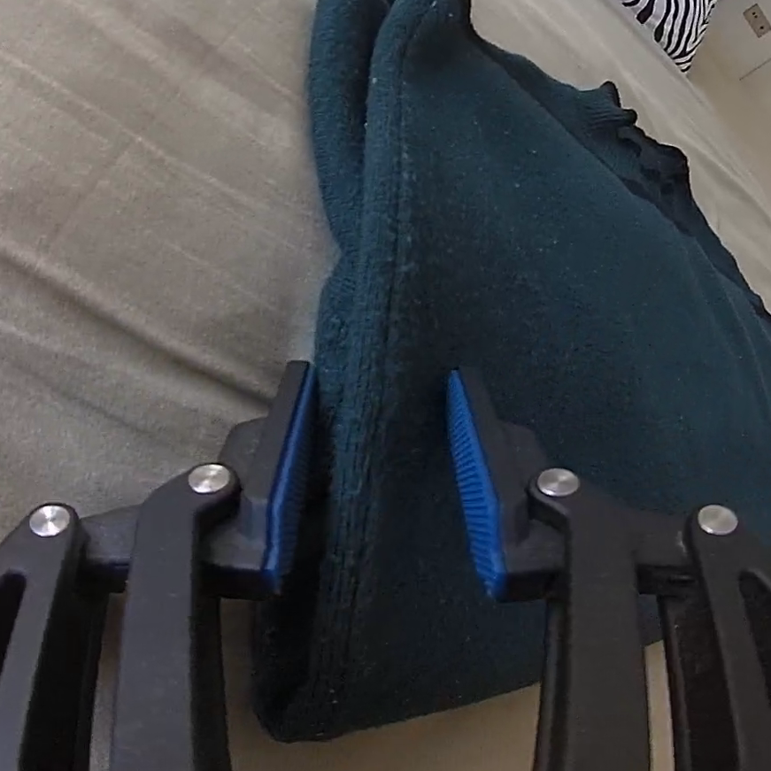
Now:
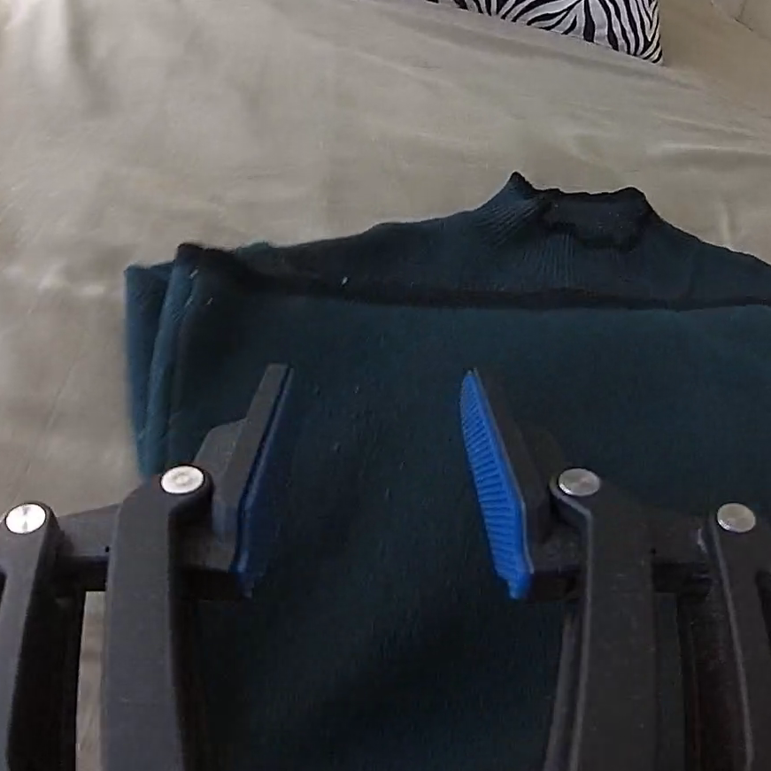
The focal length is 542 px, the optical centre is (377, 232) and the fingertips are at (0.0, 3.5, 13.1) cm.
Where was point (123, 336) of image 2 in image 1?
[308, 20]
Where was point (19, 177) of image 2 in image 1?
out of view
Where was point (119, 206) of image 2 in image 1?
out of view
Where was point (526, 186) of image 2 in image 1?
[615, 97]
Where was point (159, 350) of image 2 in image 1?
[387, 35]
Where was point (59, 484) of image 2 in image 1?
[209, 136]
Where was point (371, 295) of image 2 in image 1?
[535, 95]
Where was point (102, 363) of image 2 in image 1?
[278, 34]
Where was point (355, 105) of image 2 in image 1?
out of view
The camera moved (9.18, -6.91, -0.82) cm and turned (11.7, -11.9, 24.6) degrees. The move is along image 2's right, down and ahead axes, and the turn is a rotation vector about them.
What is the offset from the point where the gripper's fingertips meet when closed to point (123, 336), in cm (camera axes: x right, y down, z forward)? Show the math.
Same point in image 1: (308, 20)
Lens distortion: significant, but it mostly cancels in the depth
Without the rotation = (308, 20) rotated by (-11.7, 11.9, -24.6) degrees = (365, 160)
Parallax in x = 365 - 123 = 242 px
Pixels from centre = 365 - 377 = -12 px
Depth = (focal length × move right - pixels from centre × move ahead) / parallax = (542 × 9.18 - (-12) × (-0.82)) / 242 = (4975.56 - 9.84) / 242 = 4965.72 / 242 = 20.5 cm
Right of the camera ≈ -10.5 cm
Down from the camera ≈ 4.3 cm
From the fingertips = (right, down, depth) - fingertips = (-10.5, 4.3, 20.5) - (0.0, 3.5, 13.1) = (-10.5, 0.8, 7.4) cm
If I closed now, would that point be between the fingertips? no
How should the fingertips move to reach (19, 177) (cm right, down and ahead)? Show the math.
Same point in image 1: out of view, so can't triangulate
Depth ≈ 24.5 cm
Right of the camera ≈ -19.2 cm
Down from the camera ≈ -3.0 cm
From the fingertips = (right, down, depth) - fingertips = (-19.2, -3.0, 24.5) - (0.0, 3.5, 13.1) = (-19.2, -6.5, 11.4) cm
If I closed now, would that point be between the fingertips? no
